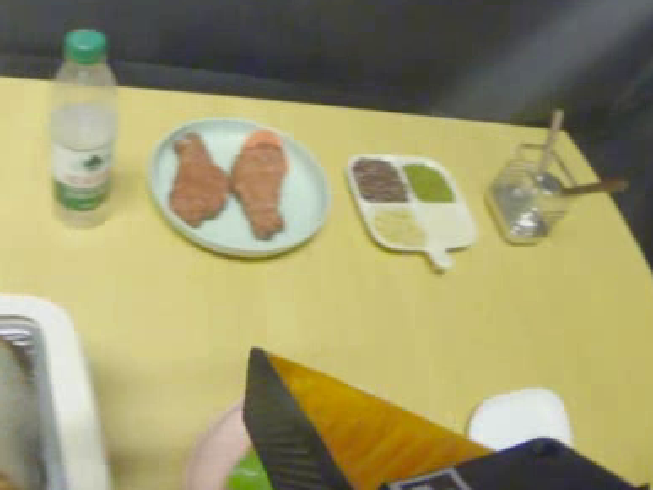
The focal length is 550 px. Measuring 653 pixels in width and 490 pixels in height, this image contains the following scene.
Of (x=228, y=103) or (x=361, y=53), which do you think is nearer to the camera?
(x=228, y=103)

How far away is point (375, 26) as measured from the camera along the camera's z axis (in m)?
0.819

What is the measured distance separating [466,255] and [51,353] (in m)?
0.544

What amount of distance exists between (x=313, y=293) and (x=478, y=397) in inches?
8.92

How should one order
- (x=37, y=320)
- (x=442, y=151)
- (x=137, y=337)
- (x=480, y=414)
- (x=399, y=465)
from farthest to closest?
(x=442, y=151), (x=480, y=414), (x=137, y=337), (x=37, y=320), (x=399, y=465)

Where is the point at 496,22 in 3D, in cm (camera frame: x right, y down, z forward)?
(32.5, -40.3, 86.3)

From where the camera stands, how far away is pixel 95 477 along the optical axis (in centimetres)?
22.7

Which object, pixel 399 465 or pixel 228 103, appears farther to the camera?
pixel 228 103

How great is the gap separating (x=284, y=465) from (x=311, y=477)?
0.018 metres

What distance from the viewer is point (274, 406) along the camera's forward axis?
135 millimetres

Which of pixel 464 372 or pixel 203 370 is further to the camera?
pixel 464 372

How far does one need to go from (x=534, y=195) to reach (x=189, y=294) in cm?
46.8

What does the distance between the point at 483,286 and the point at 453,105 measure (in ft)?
1.564

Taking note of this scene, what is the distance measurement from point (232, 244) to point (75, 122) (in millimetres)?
220

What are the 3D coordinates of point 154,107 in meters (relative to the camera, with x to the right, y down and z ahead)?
(-0.228, -0.213, 0.697)

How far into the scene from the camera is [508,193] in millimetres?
747

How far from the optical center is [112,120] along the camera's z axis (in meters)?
0.442

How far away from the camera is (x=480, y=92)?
0.982m

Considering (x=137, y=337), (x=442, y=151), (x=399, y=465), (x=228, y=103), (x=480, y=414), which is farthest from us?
(x=442, y=151)

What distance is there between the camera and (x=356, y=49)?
2.791 feet

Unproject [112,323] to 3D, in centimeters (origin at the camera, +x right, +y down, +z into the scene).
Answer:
(-18.6, 8.5, 46.8)

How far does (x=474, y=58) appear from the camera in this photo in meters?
0.919

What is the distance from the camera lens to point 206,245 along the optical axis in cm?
55.0
